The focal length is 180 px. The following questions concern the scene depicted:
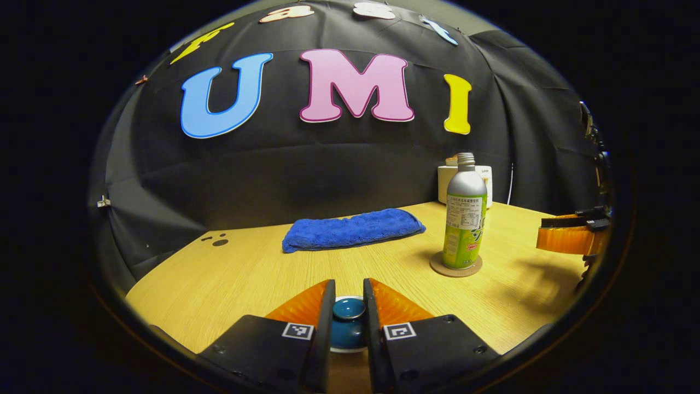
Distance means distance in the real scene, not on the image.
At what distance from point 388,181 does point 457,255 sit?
0.399m

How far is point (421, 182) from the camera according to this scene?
0.615 metres

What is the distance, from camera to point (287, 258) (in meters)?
0.353

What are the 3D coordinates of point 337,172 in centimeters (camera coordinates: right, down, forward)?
(-3.3, -10.3, 52.4)

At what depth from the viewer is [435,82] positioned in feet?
1.486

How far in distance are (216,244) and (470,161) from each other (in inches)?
25.56

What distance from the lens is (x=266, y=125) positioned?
0.411 m

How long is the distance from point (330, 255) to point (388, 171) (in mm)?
366

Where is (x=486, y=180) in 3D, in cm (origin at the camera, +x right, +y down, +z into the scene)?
(46.1, -8.2, 44.5)

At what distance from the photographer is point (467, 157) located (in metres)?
0.190

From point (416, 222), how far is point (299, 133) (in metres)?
0.415

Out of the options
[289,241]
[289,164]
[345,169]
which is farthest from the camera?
[345,169]

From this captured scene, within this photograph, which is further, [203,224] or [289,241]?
[203,224]

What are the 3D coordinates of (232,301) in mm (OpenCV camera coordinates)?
(-183, 179, 189)

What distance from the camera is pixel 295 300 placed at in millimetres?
99

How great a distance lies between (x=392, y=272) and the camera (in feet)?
0.864

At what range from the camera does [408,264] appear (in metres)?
0.279

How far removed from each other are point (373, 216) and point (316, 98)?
426 mm

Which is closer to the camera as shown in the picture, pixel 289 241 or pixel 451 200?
pixel 451 200

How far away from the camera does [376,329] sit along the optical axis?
67 millimetres

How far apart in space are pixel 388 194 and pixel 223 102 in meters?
0.644

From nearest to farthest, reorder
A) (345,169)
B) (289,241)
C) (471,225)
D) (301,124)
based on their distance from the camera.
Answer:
(471,225)
(289,241)
(301,124)
(345,169)
